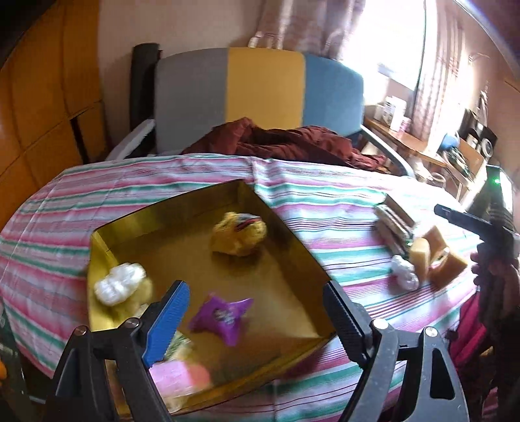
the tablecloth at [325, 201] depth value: 15 inches
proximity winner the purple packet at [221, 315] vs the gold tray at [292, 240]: the purple packet
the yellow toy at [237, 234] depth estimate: 10 inches
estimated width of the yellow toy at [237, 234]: 3 inches
